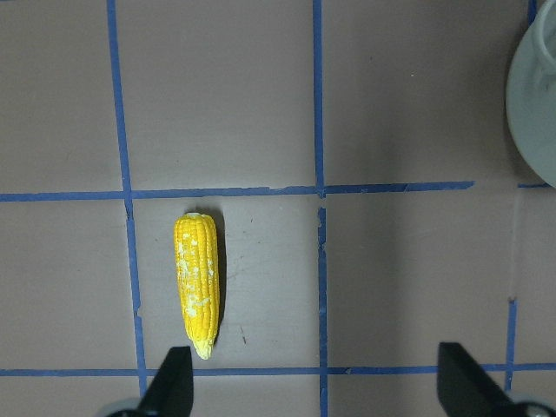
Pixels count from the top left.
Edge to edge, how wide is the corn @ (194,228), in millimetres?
About 47 millimetres

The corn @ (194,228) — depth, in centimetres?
About 45.3 centimetres

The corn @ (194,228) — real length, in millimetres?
About 183 millimetres

